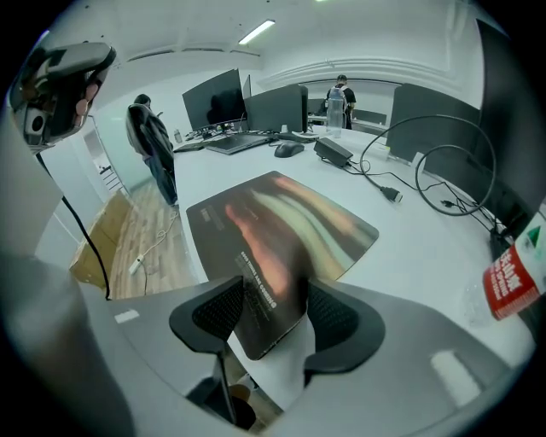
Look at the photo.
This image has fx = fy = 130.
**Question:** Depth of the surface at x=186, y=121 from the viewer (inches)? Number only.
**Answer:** 102.3

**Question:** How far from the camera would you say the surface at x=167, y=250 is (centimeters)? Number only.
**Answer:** 103.9

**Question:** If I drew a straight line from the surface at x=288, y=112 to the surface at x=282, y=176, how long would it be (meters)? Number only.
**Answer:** 0.513

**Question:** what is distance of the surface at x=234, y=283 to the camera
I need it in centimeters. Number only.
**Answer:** 8.2

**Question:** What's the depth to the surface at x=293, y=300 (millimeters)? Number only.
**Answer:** 106

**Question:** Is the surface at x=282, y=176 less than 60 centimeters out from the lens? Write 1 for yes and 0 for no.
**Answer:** 1

